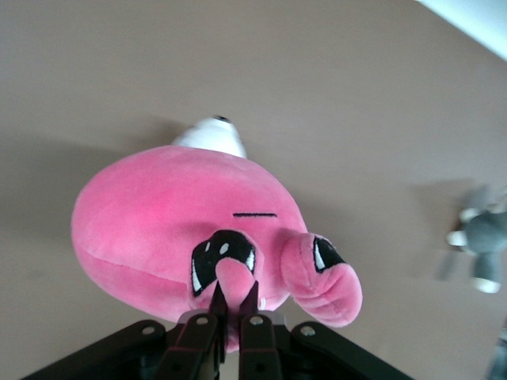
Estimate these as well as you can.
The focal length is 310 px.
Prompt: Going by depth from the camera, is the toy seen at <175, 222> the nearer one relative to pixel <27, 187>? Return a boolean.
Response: True

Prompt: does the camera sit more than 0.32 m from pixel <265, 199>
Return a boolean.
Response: False

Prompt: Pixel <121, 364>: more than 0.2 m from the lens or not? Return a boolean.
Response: False

